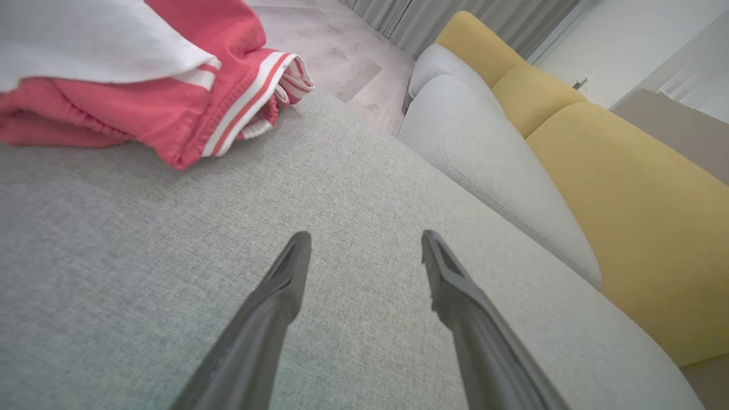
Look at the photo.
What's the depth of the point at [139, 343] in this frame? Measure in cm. 10.4 cm
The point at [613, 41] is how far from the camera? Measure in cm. 182.1 cm
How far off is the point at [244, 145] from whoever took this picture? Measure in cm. 19.2 cm
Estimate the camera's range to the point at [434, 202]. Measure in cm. 29.2 cm
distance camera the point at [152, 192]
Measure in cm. 13.9 cm
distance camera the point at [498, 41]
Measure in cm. 233.4 cm
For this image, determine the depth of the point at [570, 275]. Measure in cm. 40.4 cm
